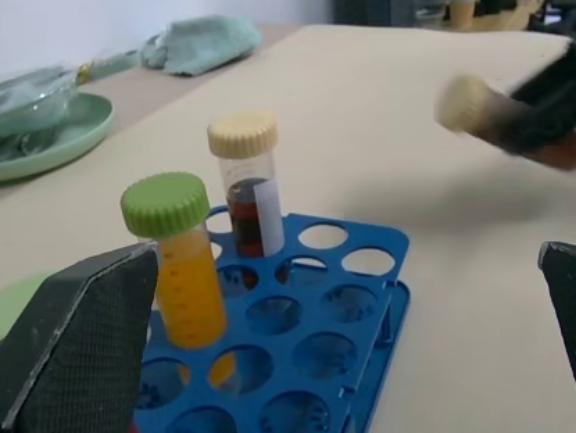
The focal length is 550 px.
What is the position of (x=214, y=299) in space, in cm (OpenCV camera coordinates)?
(-3.2, 3.6, 24.0)

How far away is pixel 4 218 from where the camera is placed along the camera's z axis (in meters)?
0.469

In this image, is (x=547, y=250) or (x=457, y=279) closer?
(x=547, y=250)

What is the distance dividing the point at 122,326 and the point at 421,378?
0.714ft

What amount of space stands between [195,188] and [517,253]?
8.75 inches

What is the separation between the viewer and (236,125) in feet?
0.880

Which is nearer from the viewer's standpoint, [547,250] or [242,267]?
[547,250]

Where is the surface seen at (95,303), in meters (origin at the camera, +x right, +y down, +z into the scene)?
(-0.026, 0.012, 0.075)

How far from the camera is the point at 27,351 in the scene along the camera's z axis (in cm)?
6.4

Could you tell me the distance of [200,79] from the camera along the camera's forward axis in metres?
0.747

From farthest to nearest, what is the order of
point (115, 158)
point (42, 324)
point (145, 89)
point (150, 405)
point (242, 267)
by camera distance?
point (145, 89) → point (115, 158) → point (242, 267) → point (150, 405) → point (42, 324)

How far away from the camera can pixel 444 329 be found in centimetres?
29.7

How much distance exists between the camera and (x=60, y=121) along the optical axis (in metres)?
0.567

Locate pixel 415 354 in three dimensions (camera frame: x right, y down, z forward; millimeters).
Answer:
(67, 72, 284)

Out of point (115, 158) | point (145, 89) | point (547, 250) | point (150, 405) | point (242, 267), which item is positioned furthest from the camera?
point (145, 89)

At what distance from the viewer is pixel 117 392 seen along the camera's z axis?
8.0 centimetres

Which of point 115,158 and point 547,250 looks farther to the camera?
point 115,158

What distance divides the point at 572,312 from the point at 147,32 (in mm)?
895

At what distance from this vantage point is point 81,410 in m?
0.070

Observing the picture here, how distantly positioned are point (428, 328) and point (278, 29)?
2.490ft

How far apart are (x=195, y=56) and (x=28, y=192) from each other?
1.149 feet

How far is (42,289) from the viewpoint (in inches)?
2.97
